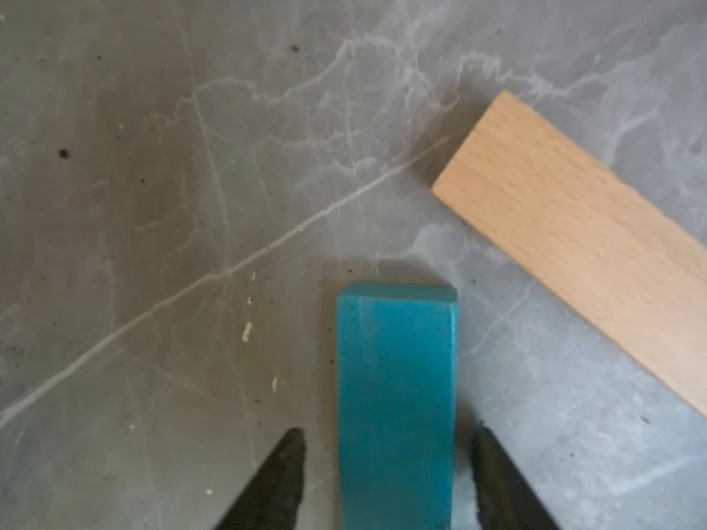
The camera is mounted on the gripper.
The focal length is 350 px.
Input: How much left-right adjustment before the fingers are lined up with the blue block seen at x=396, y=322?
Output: 0.003m to the right
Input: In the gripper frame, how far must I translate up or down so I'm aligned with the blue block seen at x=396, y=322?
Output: 0.036m up
